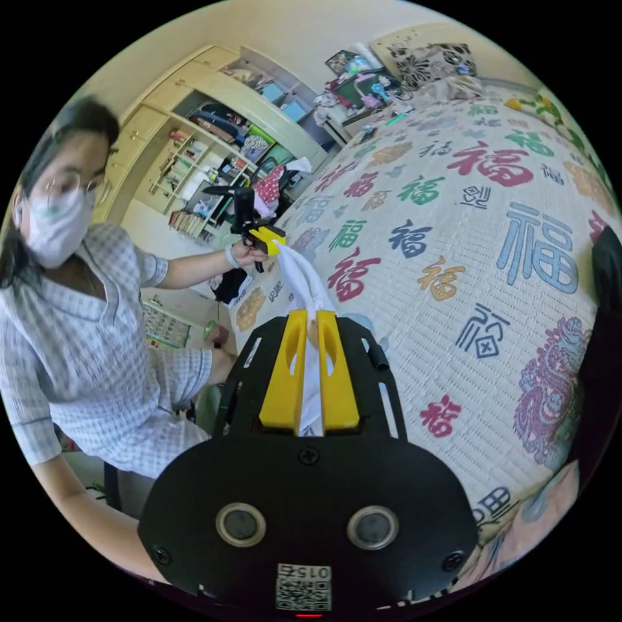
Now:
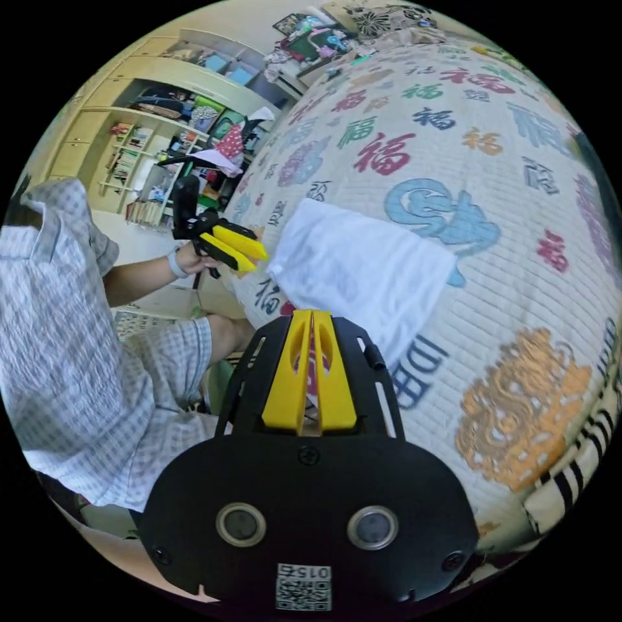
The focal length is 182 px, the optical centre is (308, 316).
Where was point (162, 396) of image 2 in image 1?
[163, 401]
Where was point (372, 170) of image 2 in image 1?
[335, 291]
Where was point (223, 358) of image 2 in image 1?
[216, 383]
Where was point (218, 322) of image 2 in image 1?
[219, 356]
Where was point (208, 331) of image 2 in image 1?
[209, 362]
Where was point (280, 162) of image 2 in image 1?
[293, 237]
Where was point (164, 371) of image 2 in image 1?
[170, 384]
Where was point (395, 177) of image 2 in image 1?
[345, 305]
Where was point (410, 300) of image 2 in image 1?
[309, 406]
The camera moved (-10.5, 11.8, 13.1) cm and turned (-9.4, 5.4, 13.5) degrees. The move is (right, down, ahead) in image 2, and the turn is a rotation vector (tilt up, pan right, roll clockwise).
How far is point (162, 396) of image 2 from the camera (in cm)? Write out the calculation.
Same point in image 1: (163, 401)
Lens distortion: too large to triangulate
Depth: about 29.0 cm
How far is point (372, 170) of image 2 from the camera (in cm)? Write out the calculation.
Same point in image 1: (335, 291)
Lens distortion: too large to triangulate
Depth: about 23.5 cm
